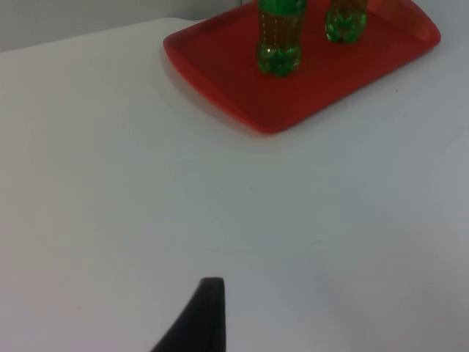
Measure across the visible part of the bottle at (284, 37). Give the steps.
True size ≈ 5.5 cm
Opposite edges: (259, 37), (300, 38)
Size in pixels = √((300 - 259)² + (38 - 37)²) = 41 px
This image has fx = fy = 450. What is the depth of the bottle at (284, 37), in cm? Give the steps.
Distance from the camera = focal length × true size / size in pixels = 450 × 5.5 / 41 = 60.4 cm
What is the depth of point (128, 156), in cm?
54.2
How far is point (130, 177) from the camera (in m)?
0.522
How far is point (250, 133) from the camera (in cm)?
56.6
